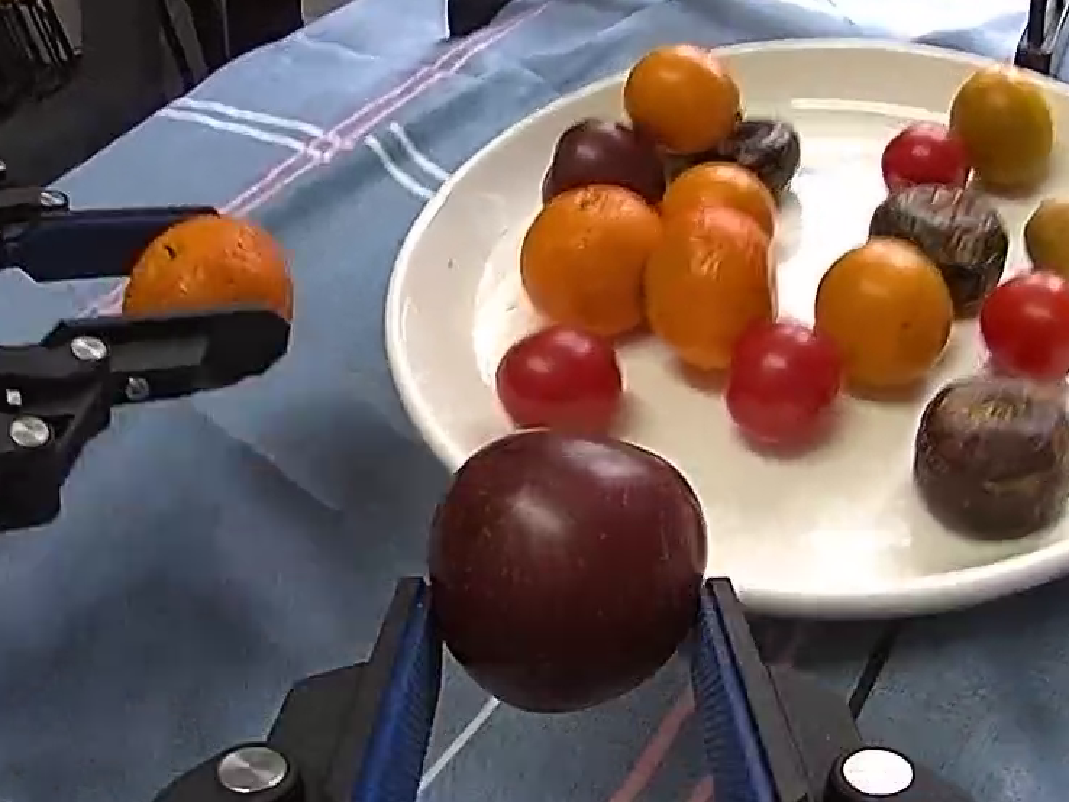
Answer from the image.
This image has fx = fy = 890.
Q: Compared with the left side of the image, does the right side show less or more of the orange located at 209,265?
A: less
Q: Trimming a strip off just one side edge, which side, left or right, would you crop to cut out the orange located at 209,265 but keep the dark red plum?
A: left
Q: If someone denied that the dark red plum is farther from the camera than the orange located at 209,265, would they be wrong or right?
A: right
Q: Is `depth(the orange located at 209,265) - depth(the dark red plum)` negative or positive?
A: positive
